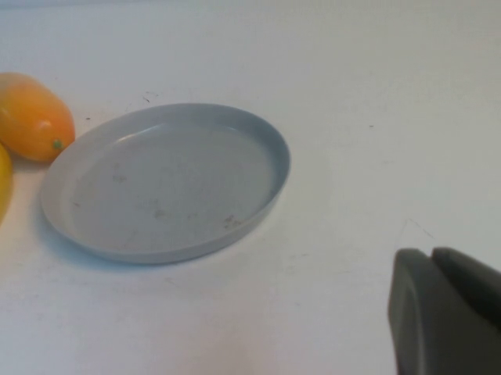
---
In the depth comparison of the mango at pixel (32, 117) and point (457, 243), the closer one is point (457, 243).
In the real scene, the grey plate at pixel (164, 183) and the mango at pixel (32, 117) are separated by 13 centimeters, point to point.
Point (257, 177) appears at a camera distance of 39 centimeters.
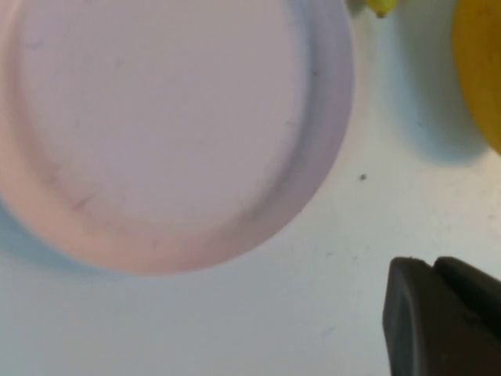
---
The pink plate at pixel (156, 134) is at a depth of 25 centimeters.
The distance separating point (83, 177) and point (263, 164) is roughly 9 centimeters.
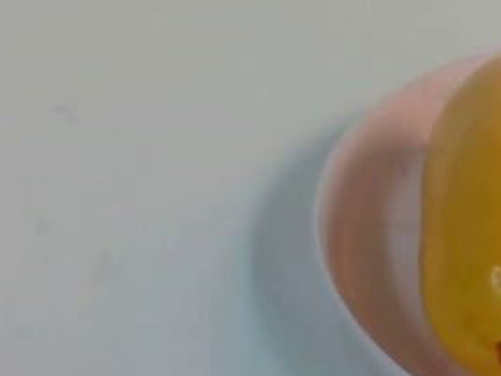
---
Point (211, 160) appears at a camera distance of 37 centimeters.
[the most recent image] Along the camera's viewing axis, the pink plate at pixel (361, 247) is 32 centimeters out.
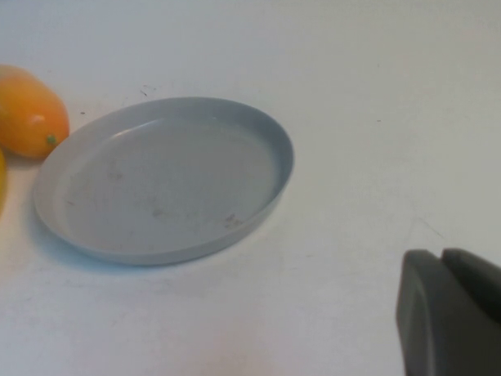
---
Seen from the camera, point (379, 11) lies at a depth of 61 centimeters.
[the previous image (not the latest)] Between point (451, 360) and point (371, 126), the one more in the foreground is point (451, 360).
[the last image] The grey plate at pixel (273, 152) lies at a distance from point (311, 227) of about 8 centimeters.
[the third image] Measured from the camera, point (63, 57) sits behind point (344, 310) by 15 centimeters.
